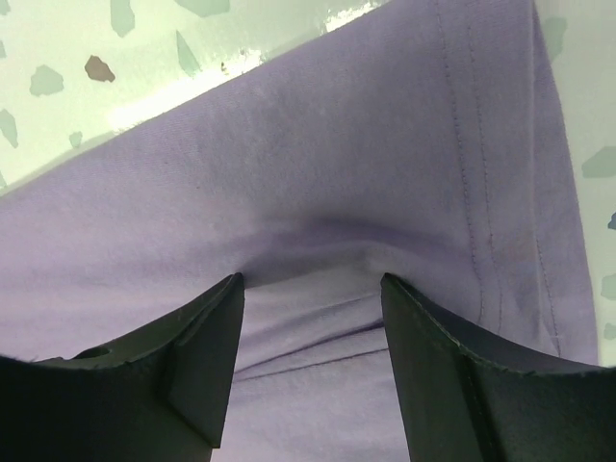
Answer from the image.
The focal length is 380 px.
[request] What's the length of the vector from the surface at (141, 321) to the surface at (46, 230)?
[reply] 0.061 m
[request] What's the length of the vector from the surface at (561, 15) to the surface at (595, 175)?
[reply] 0.047 m
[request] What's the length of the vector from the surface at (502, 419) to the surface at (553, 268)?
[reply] 0.094 m
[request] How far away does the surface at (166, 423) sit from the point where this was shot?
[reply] 0.074 m
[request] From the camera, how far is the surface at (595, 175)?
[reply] 0.112 m
